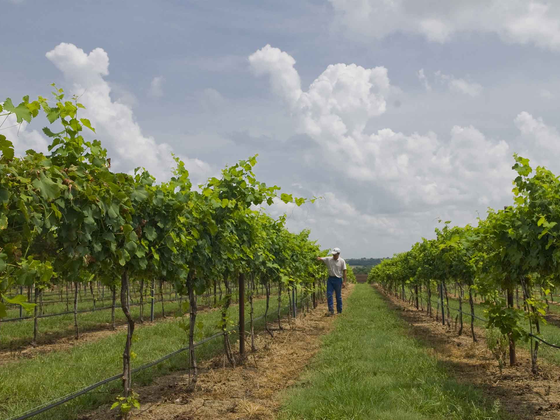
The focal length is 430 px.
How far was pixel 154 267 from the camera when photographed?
4671 mm

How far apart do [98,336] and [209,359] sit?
212 inches

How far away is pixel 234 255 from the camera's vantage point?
6347 millimetres

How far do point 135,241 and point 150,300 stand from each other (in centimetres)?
1460

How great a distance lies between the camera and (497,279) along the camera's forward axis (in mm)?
6306

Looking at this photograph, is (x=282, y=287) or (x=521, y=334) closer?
(x=521, y=334)

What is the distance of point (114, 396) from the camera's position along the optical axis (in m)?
5.64

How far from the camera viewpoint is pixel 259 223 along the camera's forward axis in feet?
24.5

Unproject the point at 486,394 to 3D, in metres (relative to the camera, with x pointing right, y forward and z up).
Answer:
(2.78, 5.79, -2.50)

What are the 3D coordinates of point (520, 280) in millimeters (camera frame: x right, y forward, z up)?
(3503, 6244, -1023)

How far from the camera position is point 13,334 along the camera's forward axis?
1178 centimetres

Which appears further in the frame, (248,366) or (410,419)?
(248,366)

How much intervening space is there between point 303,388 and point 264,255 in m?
2.77

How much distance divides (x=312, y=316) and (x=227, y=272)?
9.38 metres

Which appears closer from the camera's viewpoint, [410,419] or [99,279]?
[410,419]

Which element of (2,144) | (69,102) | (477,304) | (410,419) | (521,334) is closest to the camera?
(2,144)

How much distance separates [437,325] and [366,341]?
19.1ft

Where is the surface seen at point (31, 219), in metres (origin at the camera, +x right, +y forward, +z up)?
(-1.48, 2.56, -0.06)

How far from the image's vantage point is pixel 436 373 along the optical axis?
21.2 ft

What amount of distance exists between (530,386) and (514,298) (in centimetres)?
2658

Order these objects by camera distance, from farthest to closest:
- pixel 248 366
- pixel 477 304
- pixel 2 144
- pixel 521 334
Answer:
pixel 477 304, pixel 248 366, pixel 521 334, pixel 2 144

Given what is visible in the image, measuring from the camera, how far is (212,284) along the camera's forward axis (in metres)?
8.04

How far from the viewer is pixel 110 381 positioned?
19.4ft
